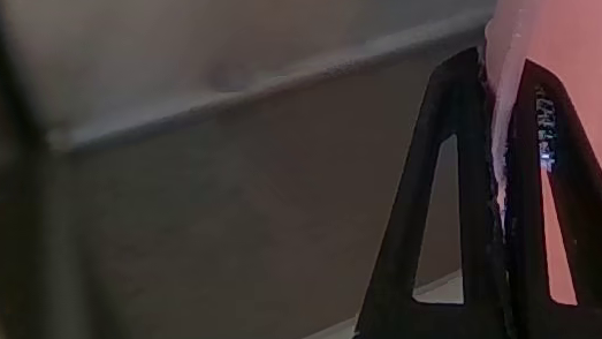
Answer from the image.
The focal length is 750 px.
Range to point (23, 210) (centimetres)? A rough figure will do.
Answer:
36 cm
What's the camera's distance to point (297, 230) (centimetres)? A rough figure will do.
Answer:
36 cm
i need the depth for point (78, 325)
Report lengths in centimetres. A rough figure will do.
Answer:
32 cm
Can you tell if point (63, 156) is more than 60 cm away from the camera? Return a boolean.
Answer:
false
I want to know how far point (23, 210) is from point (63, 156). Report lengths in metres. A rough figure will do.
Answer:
0.08 m
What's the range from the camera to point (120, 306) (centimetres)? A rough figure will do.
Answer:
33 cm
